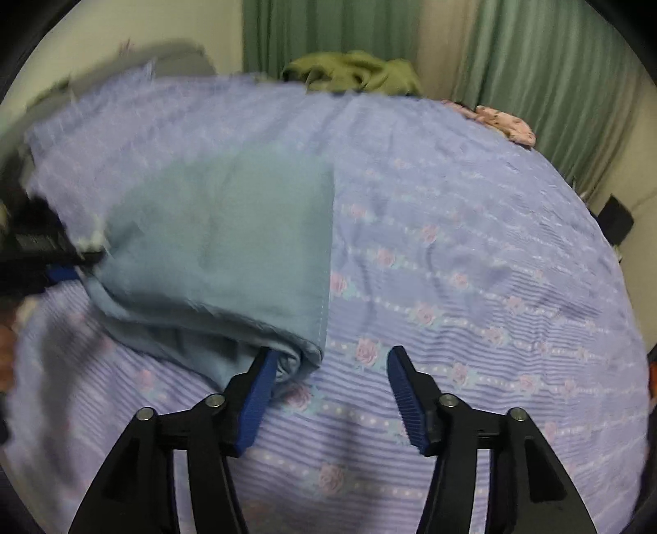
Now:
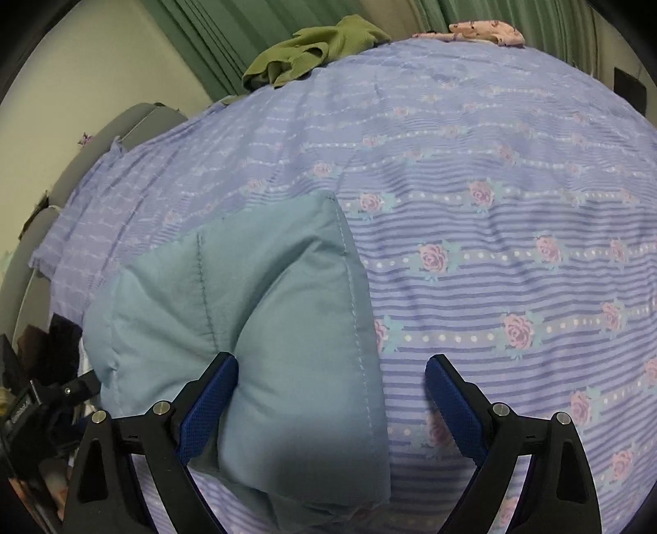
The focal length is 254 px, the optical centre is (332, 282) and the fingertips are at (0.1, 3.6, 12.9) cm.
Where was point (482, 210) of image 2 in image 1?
[425, 243]
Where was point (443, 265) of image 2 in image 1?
[390, 263]
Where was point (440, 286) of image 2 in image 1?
[384, 272]
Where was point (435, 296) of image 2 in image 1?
[379, 276]
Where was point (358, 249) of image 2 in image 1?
[340, 234]
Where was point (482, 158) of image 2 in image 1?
[440, 215]
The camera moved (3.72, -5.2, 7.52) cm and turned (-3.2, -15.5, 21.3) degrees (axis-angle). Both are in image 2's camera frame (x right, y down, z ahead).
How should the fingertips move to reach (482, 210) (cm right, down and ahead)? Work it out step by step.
In image 1: (425, 243)
Lens distortion: too large to triangulate
Estimated depth ≈ 14.8 cm
Right of the camera ≈ 10.4 cm
Down from the camera ≈ -5.0 cm
Offset = (right, down, depth) − fingertips = (10.4, -5.0, 14.8) − (0.1, 3.6, 12.9) = (10.3, -8.6, 1.9) cm
Between the fingers? no
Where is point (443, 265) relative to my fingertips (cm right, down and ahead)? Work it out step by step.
In image 1: (390, 263)
Lens distortion: small
With the camera's turn undone = (390, 263) rotated by (3.2, 15.5, -21.3) degrees = (453, 211)
Shift in y = 211 − 265 = -54 px
Pixels from centre = 211 − 282 = -71 px
Depth = (focal length × move down − pixels from centre × move ahead) ÷ shift = (254 × (-5.2) − (-71) × 7.52) ÷ (-54) = (-1320.8 − (-533.92)) ÷ (-54) = -786.88 ÷ (-54) = 14.6 cm
Right of the camera ≈ 6.9 cm
Down from the camera ≈ -1.1 cm
Offset = (right, down, depth) − fingertips = (6.9, -1.1, 14.6) − (0.1, 3.6, 12.9) = (6.8, -4.7, 1.7) cm
Between the fingers? no
